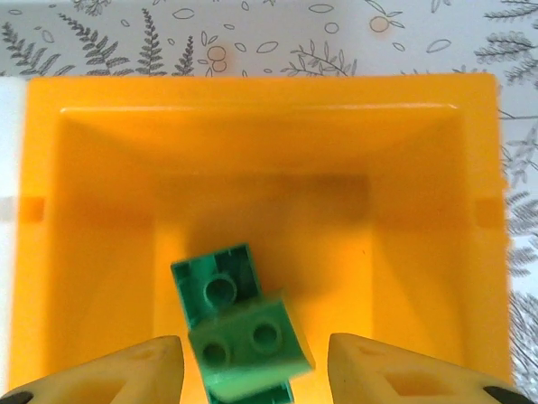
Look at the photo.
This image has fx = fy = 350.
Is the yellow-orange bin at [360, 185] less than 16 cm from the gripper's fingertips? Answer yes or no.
yes

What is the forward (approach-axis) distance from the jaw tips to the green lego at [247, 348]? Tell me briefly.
About 0.9 cm.

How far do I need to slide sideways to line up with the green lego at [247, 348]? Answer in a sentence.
It comes to 0.2 cm left.

